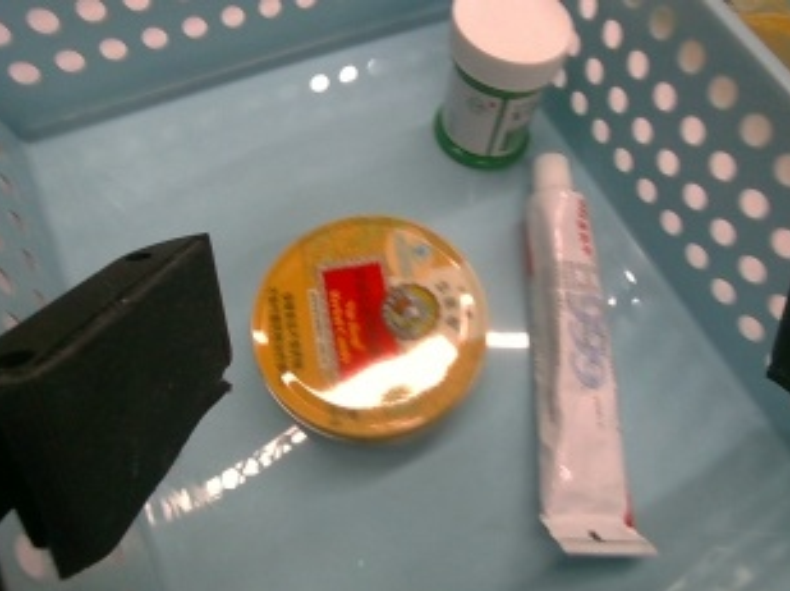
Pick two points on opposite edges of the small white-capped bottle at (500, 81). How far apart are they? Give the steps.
Actual size ≈ 3.2 cm
Edge pixels: (452, 74), (546, 89)
Size in the image = √((546 - 452)² + (89 - 74)²) = 95 px
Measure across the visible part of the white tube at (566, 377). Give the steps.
Actual size ≈ 11.8 cm
Edge pixels: (531, 198), (602, 557)
Size in the image = √((602 - 531)² + (557 - 198)²) = 366 px
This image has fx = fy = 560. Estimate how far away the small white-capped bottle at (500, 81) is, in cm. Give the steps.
Distance from the camera = focal length × actual size / size in the image = 560 × 3.2 / 95 = 18.9 cm
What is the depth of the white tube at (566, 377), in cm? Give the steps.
Distance from the camera = focal length × actual size / size in the image = 560 × 11.8 / 366 = 18.1 cm
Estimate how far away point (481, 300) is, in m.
0.17
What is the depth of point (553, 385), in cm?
17.3
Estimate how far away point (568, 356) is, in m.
0.17
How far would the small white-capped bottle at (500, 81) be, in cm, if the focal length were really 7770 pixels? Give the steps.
Distance from the camera = focal length × actual size / size in the image = 7770 × 3.2 / 95 = 261.7 cm
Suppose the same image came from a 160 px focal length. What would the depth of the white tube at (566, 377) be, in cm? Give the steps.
Distance from the camera = focal length × actual size / size in the image = 160 × 11.8 / 366 = 5.2 cm
